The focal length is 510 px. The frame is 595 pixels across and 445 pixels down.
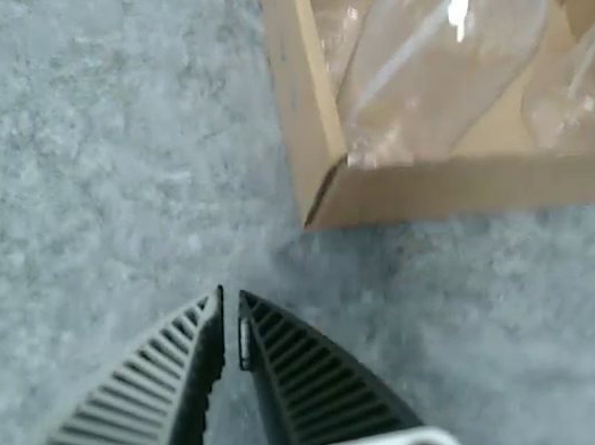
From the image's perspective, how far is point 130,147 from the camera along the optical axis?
15.2 cm

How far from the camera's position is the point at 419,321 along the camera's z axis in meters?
0.16

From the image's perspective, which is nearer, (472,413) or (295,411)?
(295,411)

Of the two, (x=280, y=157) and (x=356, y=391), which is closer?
(x=356, y=391)

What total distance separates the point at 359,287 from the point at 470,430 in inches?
2.03

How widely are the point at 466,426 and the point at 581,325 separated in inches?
1.96

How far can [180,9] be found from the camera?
0.17 meters

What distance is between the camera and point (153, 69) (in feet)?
0.52

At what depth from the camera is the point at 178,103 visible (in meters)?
0.16

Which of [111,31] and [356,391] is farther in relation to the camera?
[111,31]

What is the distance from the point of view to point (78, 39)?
0.16 meters

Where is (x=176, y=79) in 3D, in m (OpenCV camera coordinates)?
(-0.038, -0.045, 0.159)

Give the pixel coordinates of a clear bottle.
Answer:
(433, 59)

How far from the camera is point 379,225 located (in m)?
0.16

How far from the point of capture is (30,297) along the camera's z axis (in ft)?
0.46

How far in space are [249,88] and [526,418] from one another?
0.13 m

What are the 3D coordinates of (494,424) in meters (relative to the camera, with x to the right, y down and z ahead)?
(0.058, 0.059, 0.154)

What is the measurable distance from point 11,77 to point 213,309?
9.7 centimetres
